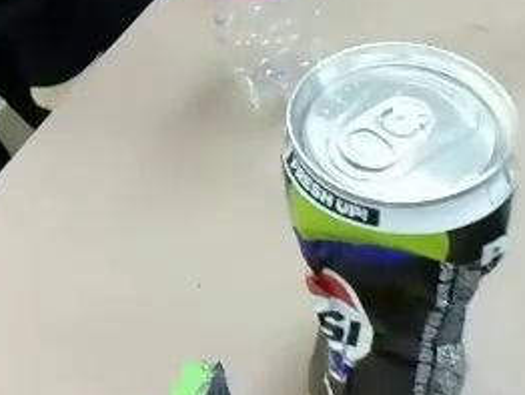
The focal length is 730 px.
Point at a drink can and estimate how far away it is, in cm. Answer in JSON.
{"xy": [401, 131], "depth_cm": 16.5}
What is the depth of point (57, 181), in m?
0.340
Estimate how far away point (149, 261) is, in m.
0.305
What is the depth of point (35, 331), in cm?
28.7
